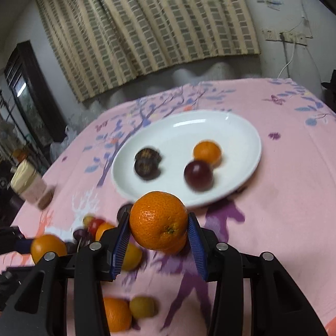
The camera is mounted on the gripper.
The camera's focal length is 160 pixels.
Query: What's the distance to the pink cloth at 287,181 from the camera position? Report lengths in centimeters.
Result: ~17.2 centimeters
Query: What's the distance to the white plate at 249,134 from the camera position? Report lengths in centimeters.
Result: ~23.9 centimeters
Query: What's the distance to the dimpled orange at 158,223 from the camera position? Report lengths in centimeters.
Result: ~9.8 centimeters
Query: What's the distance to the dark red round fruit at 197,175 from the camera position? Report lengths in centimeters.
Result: ~19.1 centimeters
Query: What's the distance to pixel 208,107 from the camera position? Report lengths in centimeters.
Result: ~40.4 centimeters
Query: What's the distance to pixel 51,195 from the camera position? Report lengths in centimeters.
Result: ~33.7 centimeters
